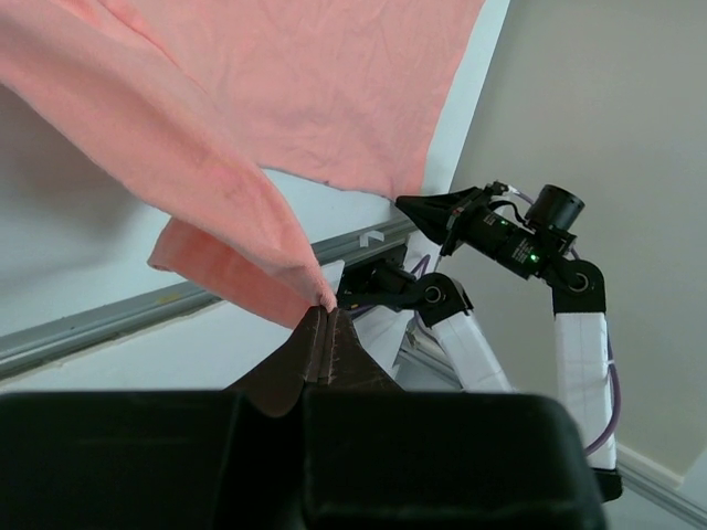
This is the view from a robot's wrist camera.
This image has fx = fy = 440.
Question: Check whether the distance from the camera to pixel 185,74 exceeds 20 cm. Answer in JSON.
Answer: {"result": true}

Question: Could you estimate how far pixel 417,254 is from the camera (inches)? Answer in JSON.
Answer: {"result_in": 31.4}

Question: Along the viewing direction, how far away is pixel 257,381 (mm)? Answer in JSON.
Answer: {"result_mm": 84}

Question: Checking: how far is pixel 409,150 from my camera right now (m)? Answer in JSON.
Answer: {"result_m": 0.611}

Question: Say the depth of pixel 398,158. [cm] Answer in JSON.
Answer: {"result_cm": 59.1}

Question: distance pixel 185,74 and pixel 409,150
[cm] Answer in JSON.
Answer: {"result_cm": 39.1}

